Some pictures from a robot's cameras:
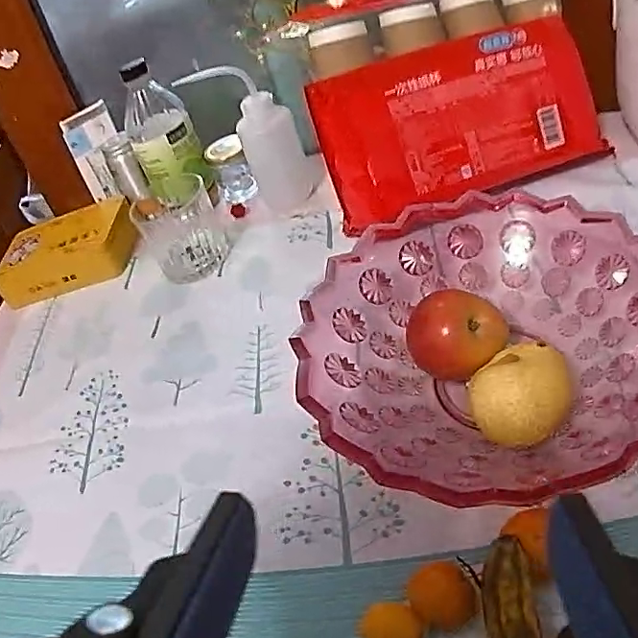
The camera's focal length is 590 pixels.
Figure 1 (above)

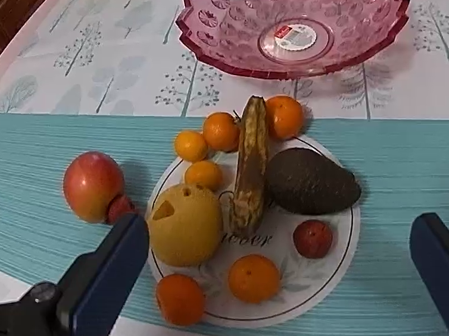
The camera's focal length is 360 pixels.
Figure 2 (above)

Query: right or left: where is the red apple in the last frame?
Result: left
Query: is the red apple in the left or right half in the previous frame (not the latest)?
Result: right
